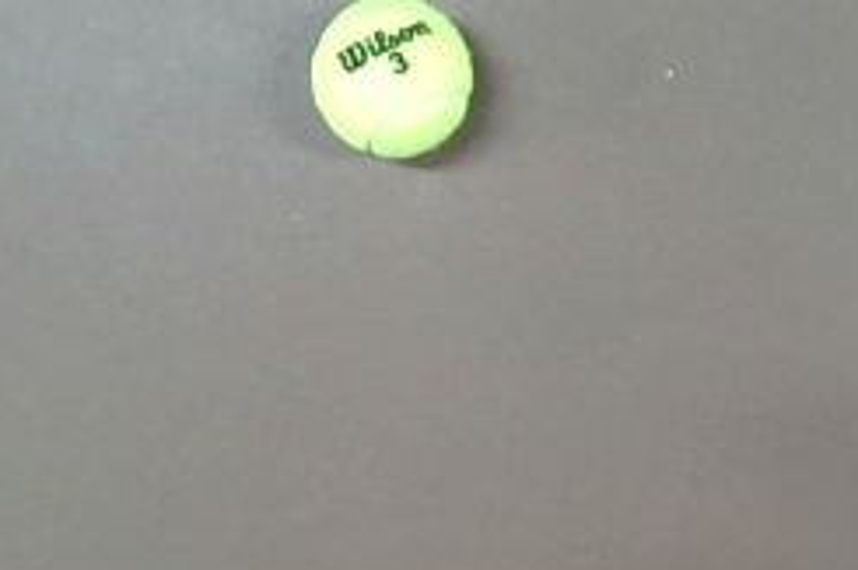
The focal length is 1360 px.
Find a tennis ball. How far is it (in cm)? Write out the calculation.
Position in the image: (393, 68)
Endpoints: (336, 21), (450, 135)
Size in the image = √((450 − 336)² + (135 − 21)²) = 161 px
Real size ≈ 6.7 cm
Distance from the camera = focal length × real size / size in the image = 1360 × 6.7 / 161 = 56.6 cm
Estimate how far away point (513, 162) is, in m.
0.631
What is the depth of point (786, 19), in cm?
61.7
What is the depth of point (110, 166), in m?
0.636
